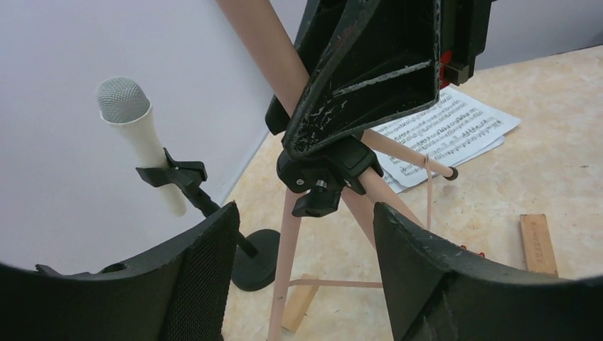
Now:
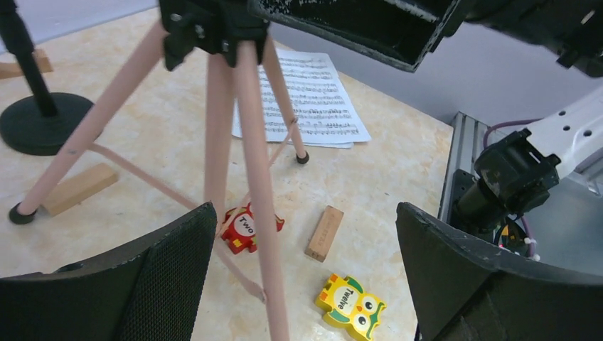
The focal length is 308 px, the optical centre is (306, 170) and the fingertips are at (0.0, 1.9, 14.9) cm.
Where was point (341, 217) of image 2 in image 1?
[544, 220]
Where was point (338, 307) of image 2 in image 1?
out of view
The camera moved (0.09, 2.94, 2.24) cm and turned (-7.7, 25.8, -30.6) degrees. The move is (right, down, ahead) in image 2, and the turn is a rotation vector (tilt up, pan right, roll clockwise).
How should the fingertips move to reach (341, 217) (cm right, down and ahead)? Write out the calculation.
In image 1: (544, 220)
Lens distortion: small, but the shift is too small to rely on once the turn is undone
Depth ≈ 41.0 cm
Right of the camera = (x − centre x) × depth / focal length = (341 − 306) × 41.0 / 308 = 4.7 cm
Down from the camera = (y − centre y) × depth / focal length = (217 − 170) × 41.0 / 308 = 6.3 cm
Offset = (right, down, depth) − fingertips = (4.7, 6.3, 41.0) − (0.0, 1.9, 14.9) = (4.7, 4.4, 26.1) cm
Is that point where the fingertips would close? no
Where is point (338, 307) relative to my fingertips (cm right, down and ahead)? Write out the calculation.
In image 1: out of view, so can't triangulate
Depth ≈ 32.4 cm
Right of the camera ≈ 3.3 cm
Down from the camera ≈ 14.6 cm
Offset = (right, down, depth) − fingertips = (3.3, 14.6, 32.4) − (0.0, 1.9, 14.9) = (3.3, 12.7, 17.5) cm
Is that point where the fingertips would close? no
